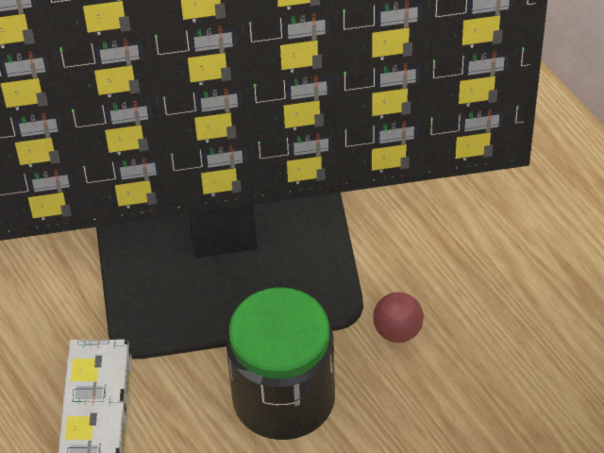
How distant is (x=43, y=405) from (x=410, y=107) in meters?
0.394

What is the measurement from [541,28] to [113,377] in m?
0.446

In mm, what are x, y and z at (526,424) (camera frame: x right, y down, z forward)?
(184, 163, 1558)

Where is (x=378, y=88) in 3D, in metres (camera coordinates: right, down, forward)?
(0.061, -0.109, 1.494)

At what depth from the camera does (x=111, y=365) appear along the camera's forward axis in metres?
1.559

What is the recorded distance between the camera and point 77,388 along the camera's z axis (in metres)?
1.547

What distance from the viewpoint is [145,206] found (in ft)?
5.144

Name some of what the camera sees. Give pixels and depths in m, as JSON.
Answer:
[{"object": "jar", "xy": [281, 363], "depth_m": 1.471}, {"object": "ball", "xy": [398, 317], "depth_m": 1.577}]

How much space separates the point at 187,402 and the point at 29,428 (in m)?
0.132

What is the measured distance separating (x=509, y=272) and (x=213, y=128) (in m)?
0.313

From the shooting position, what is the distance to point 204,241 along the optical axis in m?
1.636

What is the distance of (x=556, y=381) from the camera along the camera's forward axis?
158.1 cm

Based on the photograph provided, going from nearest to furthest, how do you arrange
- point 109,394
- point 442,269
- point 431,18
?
point 431,18, point 109,394, point 442,269

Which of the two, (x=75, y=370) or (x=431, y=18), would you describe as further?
(x=75, y=370)

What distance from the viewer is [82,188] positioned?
1536mm

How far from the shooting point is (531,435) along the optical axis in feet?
5.089

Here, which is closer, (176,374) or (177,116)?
(177,116)

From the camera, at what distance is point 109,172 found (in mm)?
1525
